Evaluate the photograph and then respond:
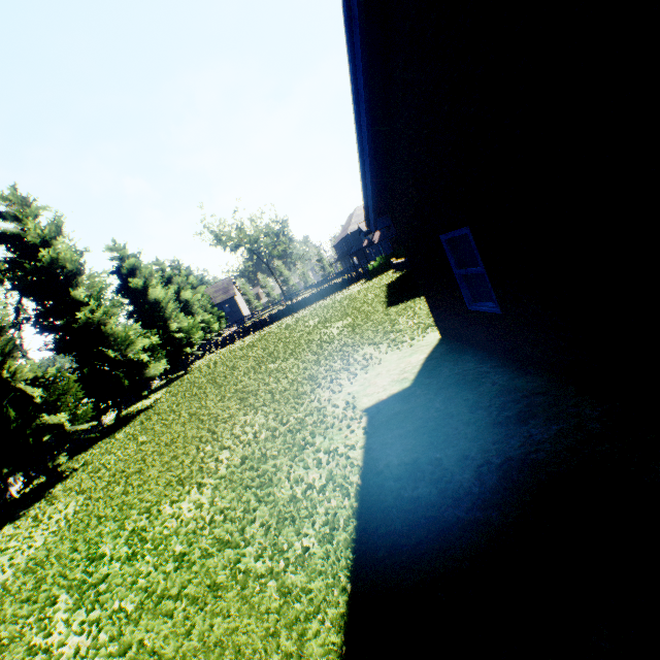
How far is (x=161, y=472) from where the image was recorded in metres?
8.26

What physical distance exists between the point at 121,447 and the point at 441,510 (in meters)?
13.7

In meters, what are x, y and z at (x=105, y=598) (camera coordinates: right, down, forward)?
(-3.13, 3.75, 4.60)

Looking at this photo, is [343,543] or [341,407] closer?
[343,543]

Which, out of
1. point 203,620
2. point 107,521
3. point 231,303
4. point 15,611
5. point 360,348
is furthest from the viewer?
point 231,303

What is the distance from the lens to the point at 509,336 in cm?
576

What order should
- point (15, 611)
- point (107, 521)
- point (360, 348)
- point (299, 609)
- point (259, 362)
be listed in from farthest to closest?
point (259, 362)
point (360, 348)
point (107, 521)
point (15, 611)
point (299, 609)

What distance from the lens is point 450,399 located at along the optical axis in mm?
5551

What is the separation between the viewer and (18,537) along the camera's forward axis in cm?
859

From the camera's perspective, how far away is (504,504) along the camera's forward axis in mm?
3254

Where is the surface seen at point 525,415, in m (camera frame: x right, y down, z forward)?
(2.59, 1.13, 4.37)

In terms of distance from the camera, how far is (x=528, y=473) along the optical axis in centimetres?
350

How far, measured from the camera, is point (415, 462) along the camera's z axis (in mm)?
4453

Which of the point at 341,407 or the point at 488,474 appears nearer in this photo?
the point at 488,474

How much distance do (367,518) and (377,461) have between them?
42.2 inches

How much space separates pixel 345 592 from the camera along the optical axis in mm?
3133

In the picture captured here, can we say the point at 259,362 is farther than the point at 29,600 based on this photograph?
Yes

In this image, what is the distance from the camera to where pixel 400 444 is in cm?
499

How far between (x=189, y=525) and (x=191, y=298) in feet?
124

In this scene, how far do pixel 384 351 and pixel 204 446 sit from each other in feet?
18.1

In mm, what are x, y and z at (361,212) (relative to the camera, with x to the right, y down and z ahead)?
(6350, -23631, 66625)

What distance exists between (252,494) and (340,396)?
308 cm

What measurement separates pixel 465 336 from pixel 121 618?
740 centimetres
